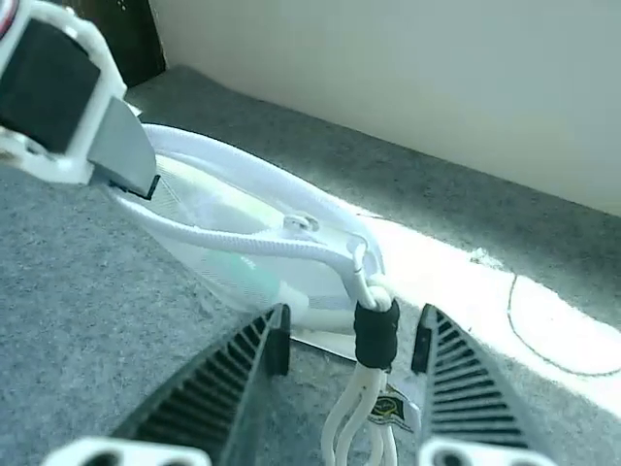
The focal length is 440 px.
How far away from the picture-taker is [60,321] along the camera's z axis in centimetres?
37.0

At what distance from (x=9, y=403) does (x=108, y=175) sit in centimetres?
26.0

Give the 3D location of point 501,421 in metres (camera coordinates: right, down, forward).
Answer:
(0.034, 0.035, 0.083)

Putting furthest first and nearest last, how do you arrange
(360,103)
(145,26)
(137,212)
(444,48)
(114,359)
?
(145,26) → (360,103) → (444,48) → (114,359) → (137,212)

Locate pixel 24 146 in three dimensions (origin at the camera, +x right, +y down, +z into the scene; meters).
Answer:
(-0.081, -0.024, 0.119)

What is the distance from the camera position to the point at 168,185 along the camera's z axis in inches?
7.79

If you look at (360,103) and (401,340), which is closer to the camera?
(401,340)

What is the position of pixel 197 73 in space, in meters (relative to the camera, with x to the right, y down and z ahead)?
(-0.203, -0.262, 0.716)

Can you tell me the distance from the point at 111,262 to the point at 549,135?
44.2 centimetres

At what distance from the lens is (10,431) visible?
0.303 m

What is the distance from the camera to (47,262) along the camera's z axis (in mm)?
421

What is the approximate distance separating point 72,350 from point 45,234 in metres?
0.163

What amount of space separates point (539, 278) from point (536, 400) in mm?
118

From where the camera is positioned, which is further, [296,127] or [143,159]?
[296,127]

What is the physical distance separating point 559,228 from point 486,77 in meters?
0.165

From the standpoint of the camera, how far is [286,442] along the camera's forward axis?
0.292 metres

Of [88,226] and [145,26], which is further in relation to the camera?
[145,26]

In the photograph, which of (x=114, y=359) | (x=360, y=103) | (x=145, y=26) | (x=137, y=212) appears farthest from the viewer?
(x=145, y=26)

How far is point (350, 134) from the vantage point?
0.566 metres

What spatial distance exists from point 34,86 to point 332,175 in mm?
399

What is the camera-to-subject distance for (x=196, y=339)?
1.153 feet

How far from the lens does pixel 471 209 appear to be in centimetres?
45.4

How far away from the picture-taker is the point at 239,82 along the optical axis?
662mm
